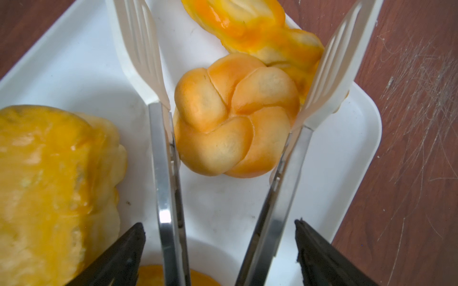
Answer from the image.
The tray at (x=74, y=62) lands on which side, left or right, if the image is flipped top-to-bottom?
left
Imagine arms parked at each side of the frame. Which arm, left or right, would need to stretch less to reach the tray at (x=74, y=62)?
left
